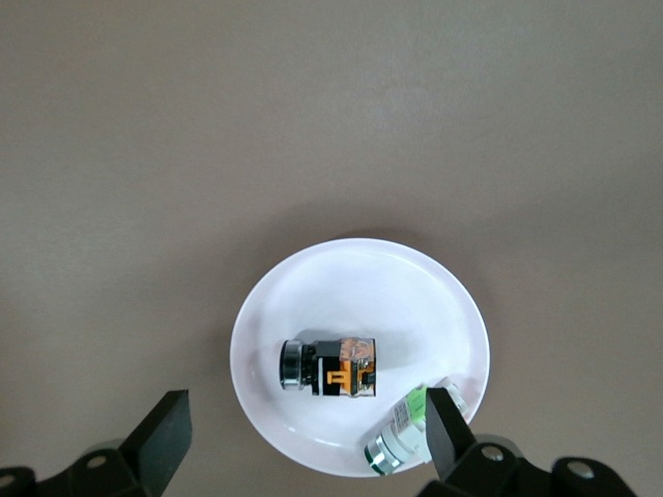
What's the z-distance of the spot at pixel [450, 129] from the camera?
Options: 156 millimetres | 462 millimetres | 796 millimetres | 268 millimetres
268 millimetres
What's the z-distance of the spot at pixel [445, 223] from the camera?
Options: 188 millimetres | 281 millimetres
281 millimetres
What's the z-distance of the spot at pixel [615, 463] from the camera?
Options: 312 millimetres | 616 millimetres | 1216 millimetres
312 millimetres
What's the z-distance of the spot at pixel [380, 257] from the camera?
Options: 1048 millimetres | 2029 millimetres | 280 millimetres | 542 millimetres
280 millimetres
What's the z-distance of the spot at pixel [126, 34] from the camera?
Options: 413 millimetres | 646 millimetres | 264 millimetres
264 millimetres
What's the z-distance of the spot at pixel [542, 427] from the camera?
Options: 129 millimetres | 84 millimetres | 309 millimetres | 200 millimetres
309 millimetres
